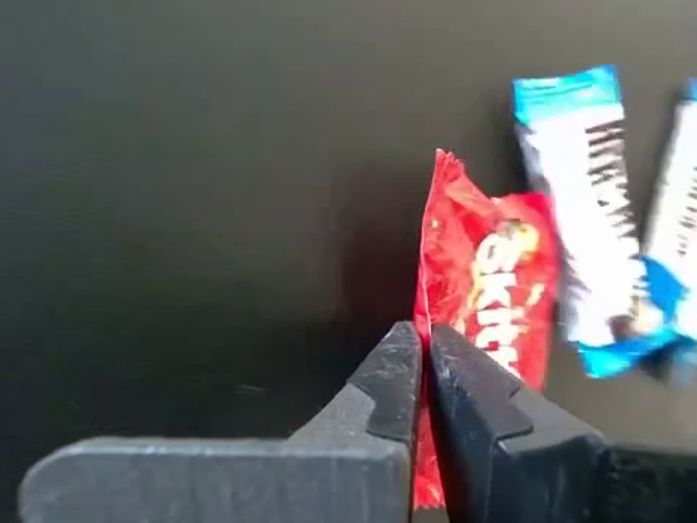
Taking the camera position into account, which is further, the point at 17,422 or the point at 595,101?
the point at 595,101

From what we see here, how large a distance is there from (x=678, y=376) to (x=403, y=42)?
17.7 cm

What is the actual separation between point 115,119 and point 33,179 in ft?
0.053

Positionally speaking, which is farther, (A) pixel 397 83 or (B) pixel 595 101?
(B) pixel 595 101

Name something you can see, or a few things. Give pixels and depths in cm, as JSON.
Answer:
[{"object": "shiny red candy packet", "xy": [485, 291], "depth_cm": 11.3}]

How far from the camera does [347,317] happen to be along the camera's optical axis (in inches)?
4.38

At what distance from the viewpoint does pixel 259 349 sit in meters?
0.102

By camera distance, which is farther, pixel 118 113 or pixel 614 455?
pixel 118 113

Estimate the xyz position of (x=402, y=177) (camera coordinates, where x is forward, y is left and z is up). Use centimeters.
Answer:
(11.3, -1.3, 2.0)

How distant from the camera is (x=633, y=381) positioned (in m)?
0.175

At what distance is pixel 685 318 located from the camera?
0.580 ft

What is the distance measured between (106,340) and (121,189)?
2.7 cm

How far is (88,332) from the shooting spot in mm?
87

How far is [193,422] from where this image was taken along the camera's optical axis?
0.317ft

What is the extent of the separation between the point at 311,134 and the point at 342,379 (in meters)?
0.055

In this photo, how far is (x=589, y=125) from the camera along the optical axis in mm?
135

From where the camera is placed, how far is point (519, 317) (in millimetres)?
119

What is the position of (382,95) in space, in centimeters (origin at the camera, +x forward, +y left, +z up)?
(10.9, -0.8, 3.7)
